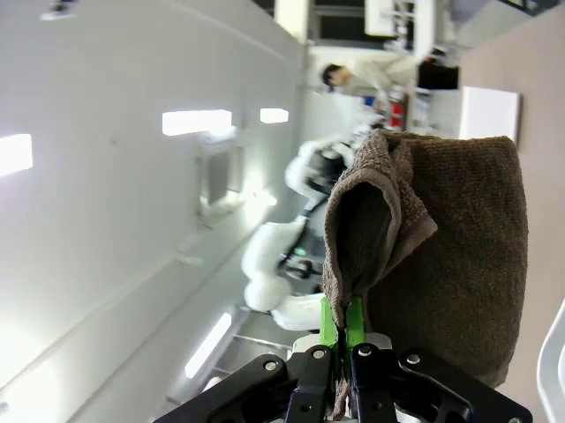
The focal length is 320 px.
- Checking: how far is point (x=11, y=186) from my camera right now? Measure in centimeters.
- 113.4cm
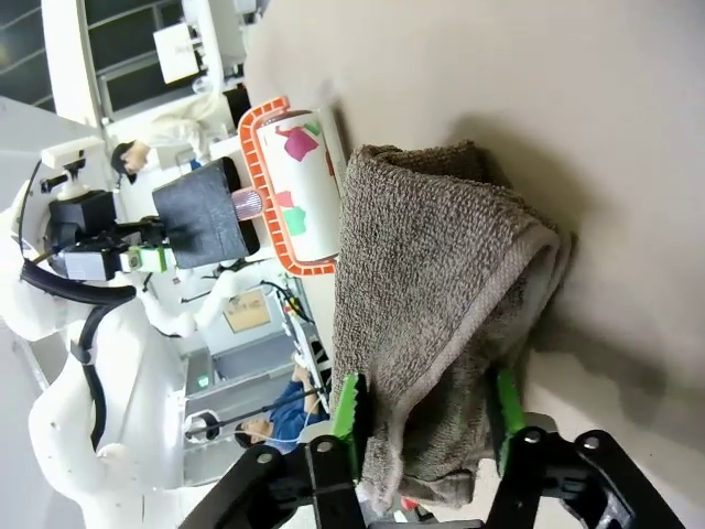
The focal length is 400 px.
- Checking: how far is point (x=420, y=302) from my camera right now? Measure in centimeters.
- 11.8cm
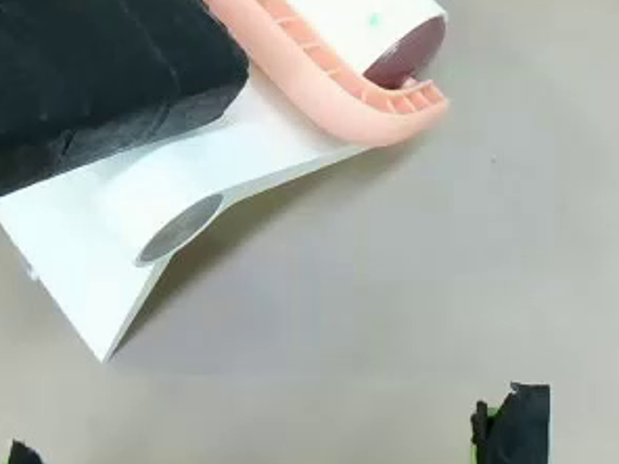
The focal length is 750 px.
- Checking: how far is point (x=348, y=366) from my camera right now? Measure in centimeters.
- 23.5cm
